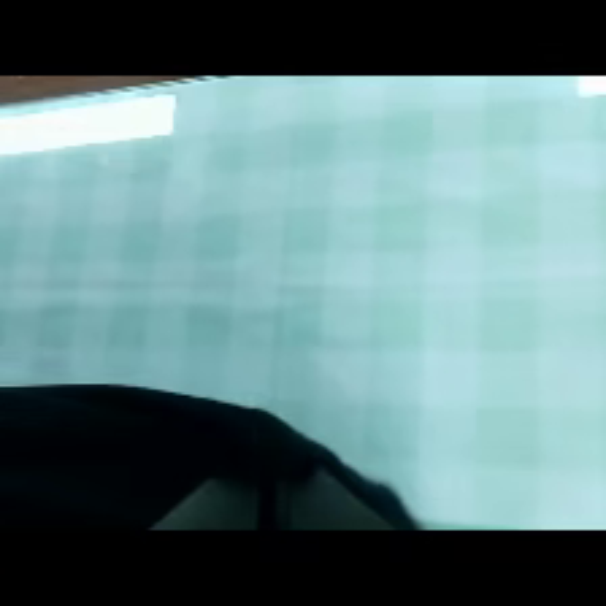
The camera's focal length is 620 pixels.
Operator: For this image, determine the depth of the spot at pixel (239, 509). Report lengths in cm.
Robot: 14.0
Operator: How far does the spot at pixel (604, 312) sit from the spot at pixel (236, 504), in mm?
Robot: 354
